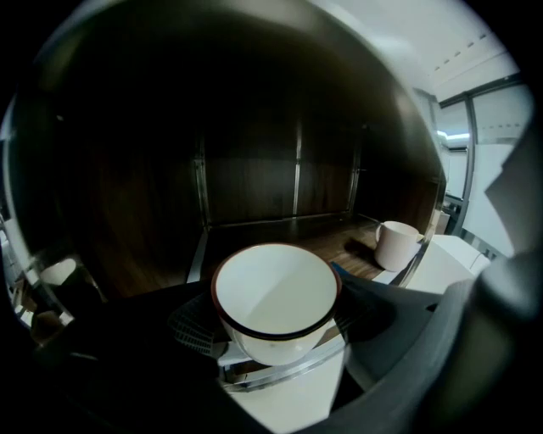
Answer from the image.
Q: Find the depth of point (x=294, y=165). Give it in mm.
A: Close to 490 mm.
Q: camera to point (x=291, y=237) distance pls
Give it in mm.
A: I'd estimate 375 mm.
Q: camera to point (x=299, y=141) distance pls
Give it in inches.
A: Looks like 18.3 in.
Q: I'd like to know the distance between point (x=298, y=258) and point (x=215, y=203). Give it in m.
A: I get 0.404 m.
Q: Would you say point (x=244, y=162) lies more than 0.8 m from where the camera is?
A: no
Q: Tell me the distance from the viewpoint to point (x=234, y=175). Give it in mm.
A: I'd say 426 mm.
